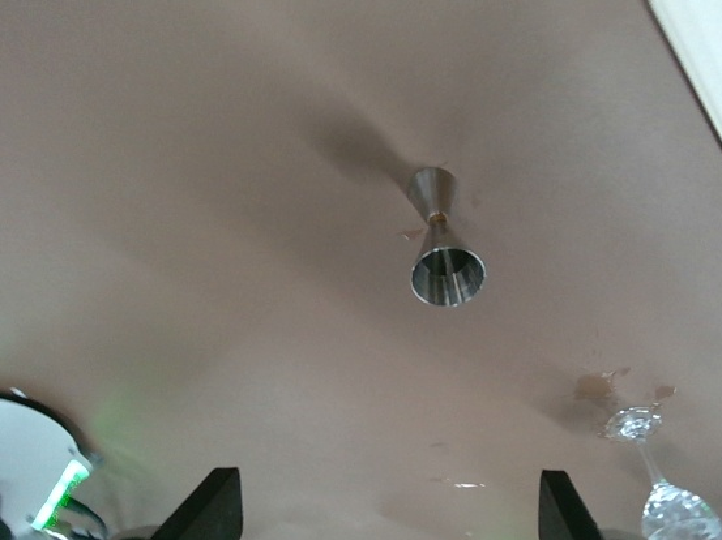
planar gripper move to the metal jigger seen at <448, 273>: 2.8 cm right, 7.0 cm up
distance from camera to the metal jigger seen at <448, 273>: 33.7 cm
